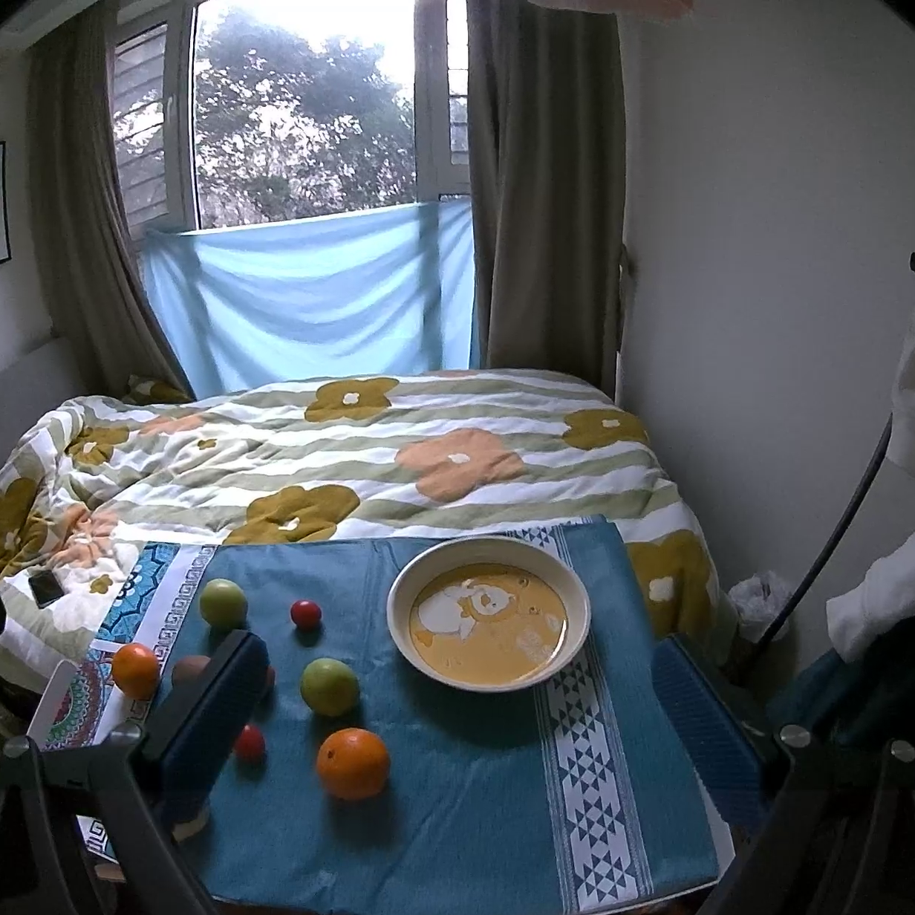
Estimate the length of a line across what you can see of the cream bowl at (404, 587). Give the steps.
True size ≈ 20.1 cm
Edges: (387, 614), (591, 614)
Size in the image = 591 − 387 = 204 px
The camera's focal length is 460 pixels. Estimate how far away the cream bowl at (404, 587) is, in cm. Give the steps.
Depth = focal length × true size ÷ size in the image = 460 × 20.1 ÷ 204 = 45.3 cm
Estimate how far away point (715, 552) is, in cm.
103.6
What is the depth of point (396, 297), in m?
1.562
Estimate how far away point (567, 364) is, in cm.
158.5
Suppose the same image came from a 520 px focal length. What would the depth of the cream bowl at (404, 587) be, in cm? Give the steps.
Depth = focal length × true size ÷ size in the image = 520 × 20.1 ÷ 204 = 51.2 cm
